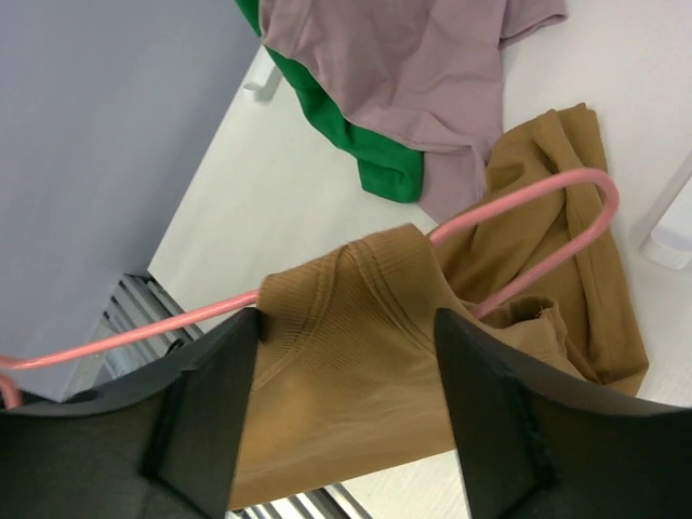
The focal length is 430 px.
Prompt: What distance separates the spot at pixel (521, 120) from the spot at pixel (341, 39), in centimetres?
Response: 17.6 cm

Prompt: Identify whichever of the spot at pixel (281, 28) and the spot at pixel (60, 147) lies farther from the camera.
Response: the spot at pixel (60, 147)

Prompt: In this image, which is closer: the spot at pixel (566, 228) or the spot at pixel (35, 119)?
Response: the spot at pixel (566, 228)

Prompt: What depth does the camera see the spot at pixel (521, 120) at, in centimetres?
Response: 38.1 cm

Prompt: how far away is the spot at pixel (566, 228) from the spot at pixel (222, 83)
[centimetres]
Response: 53.3 cm

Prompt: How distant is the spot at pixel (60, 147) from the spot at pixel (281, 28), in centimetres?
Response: 37.9 cm

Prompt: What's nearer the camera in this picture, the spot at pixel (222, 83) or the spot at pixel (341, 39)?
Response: the spot at pixel (341, 39)

